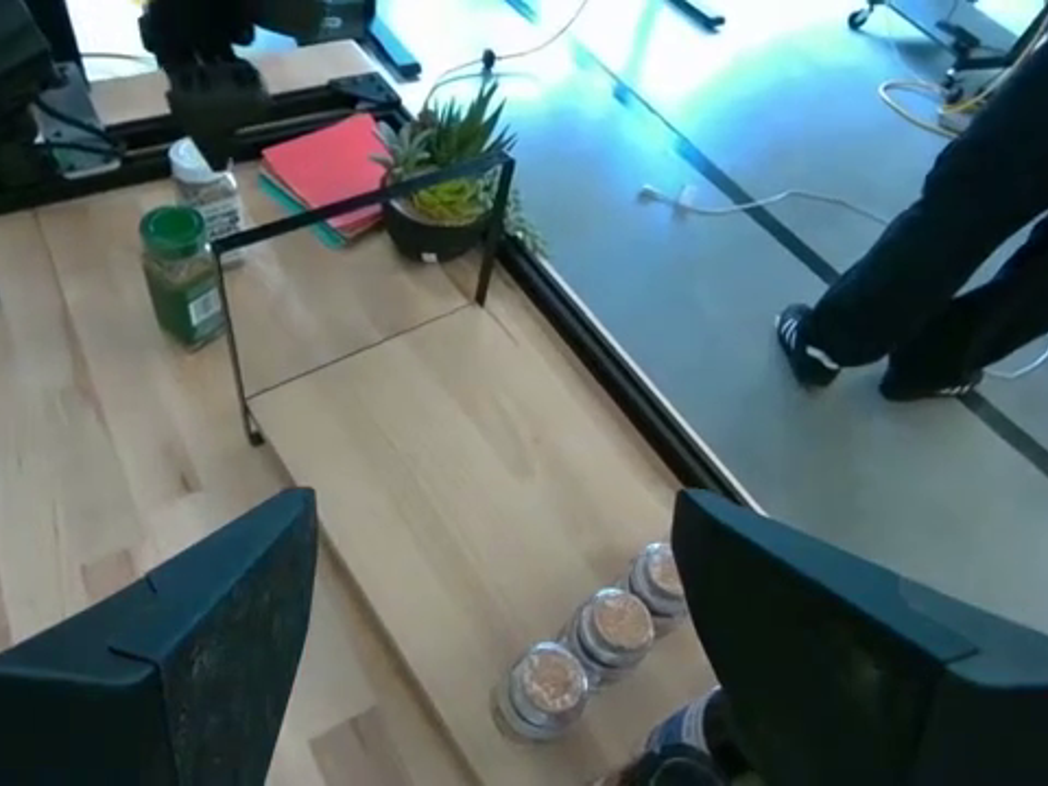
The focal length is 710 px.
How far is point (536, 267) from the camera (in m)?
0.641
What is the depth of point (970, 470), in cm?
160.0
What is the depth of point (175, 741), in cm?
6.1
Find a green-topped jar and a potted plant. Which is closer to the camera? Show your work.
Green-topped jar: pixel (180, 265), depth ≈ 48.4 cm
Potted plant: pixel (435, 219), depth ≈ 59.1 cm
Depths: 48.4 < 59.1
Closer: green-topped jar
